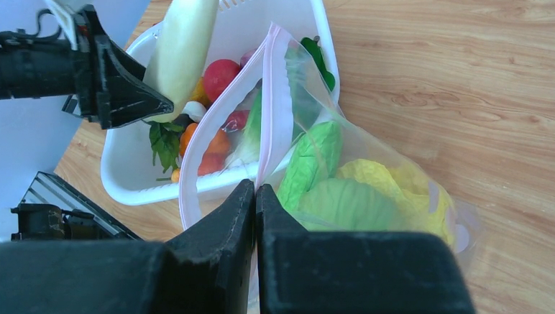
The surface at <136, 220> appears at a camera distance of 0.56 m.
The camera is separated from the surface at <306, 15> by 0.42 m.
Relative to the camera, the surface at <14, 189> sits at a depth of 0.72 m.
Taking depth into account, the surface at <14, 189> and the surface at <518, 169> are 0.98 m apart.
